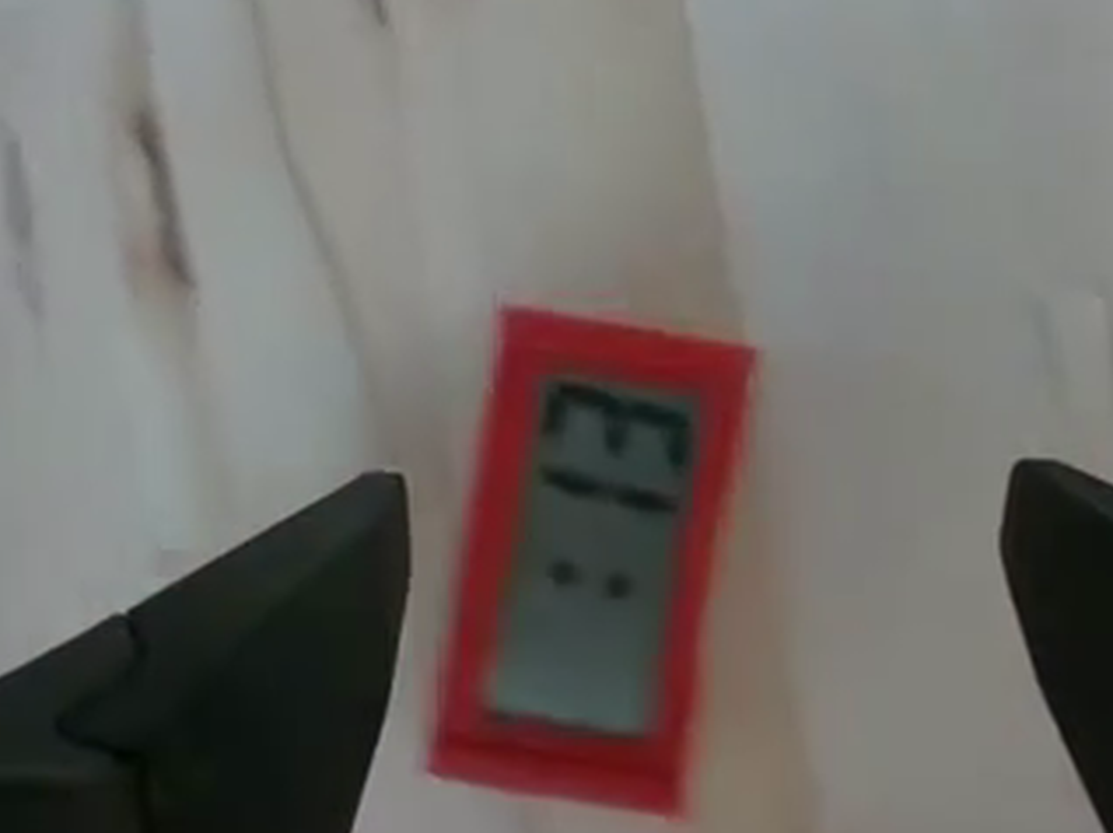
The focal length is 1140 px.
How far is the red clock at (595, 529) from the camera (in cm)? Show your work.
Real span ≈ 6.2 cm
Opposite edges: (553, 792), (628, 325)
Span in the image = √((628 − 553)² + (792 − 325)²) = 473 px
Distance from the camera = focal length × real span ÷ span in the image = 1140 × 6.2 ÷ 473 = 14.9 cm
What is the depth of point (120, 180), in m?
0.166
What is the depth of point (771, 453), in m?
0.163
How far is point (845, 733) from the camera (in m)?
0.161
